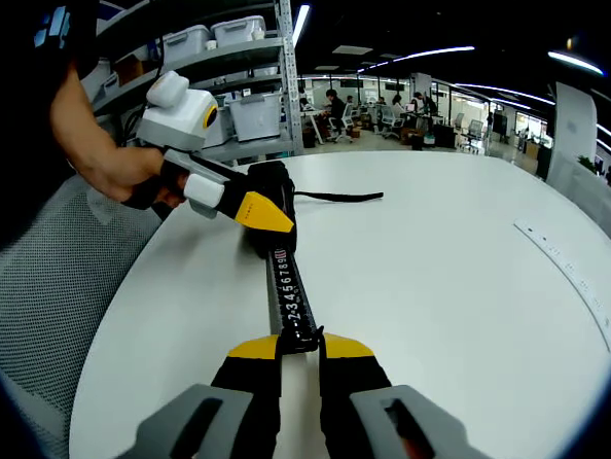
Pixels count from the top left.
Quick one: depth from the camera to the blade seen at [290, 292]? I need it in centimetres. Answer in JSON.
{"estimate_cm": 14.5}
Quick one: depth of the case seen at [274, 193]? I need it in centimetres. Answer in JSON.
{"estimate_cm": 21.0}
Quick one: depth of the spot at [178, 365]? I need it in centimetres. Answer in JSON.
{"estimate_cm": 11.9}
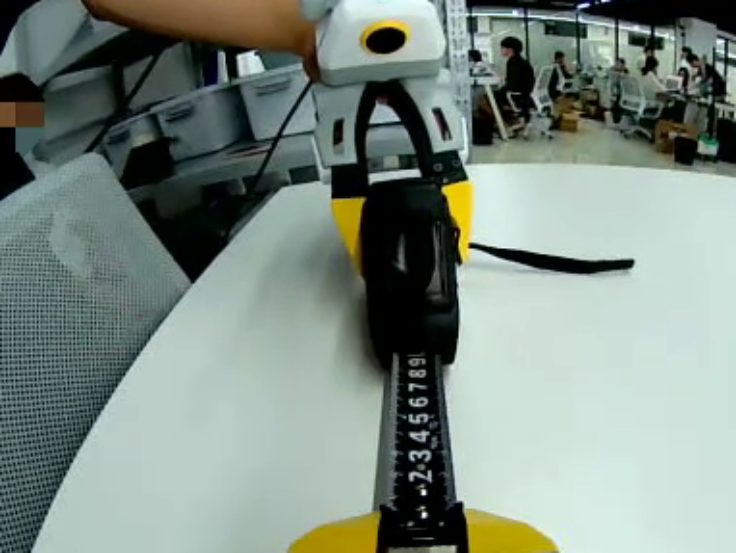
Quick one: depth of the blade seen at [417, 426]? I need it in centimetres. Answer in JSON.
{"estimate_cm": 14.6}
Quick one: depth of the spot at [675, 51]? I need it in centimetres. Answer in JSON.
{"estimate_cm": 400.6}
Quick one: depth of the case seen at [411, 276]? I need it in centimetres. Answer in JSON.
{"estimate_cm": 18.3}
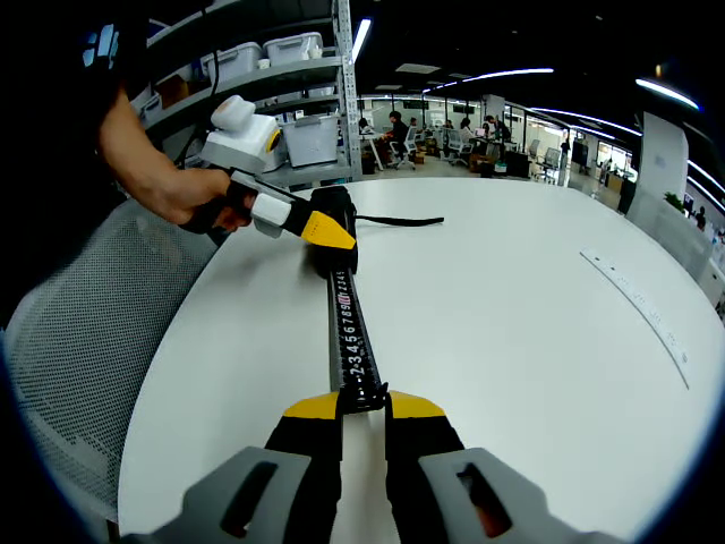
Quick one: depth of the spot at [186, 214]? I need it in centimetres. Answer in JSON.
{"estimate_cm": 19.6}
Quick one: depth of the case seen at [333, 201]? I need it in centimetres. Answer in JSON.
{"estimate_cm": 23.5}
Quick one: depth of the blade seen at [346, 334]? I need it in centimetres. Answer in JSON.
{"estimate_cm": 15.5}
